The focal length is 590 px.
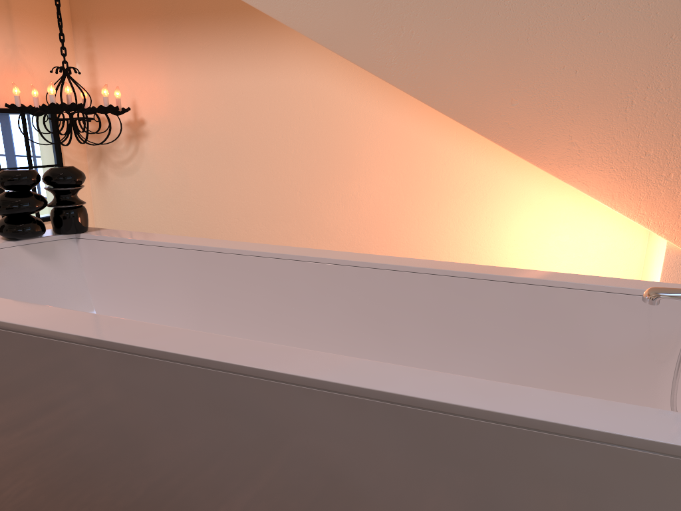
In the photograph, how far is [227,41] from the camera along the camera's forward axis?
3.17 meters

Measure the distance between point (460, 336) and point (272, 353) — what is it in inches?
27.2

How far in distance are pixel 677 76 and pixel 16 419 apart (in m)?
1.80

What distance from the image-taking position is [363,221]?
313 centimetres

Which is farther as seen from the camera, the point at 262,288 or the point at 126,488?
the point at 262,288

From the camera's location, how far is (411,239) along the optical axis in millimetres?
3055

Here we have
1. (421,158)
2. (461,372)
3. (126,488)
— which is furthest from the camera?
(421,158)

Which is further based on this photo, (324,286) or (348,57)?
(348,57)

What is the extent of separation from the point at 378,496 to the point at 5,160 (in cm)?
314

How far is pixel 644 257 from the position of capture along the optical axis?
267 centimetres

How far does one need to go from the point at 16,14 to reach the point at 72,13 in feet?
1.25

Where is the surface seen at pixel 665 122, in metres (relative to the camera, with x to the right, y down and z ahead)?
(0.95, -0.46, 1.72)

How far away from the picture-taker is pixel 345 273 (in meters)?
1.54

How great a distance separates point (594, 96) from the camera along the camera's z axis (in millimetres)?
1722

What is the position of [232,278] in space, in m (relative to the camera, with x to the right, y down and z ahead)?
(-0.31, 0.00, 1.67)

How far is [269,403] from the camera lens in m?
0.87

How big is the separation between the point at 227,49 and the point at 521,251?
1883mm

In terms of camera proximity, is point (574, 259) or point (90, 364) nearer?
point (90, 364)

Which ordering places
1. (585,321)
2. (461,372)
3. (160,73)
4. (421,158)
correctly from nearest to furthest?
1. (585,321)
2. (461,372)
3. (421,158)
4. (160,73)

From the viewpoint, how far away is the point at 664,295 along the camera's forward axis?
951 mm

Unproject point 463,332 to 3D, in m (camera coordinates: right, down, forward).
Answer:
(0.31, 0.13, 1.46)

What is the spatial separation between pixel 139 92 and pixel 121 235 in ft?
6.46

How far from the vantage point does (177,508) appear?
3.39ft
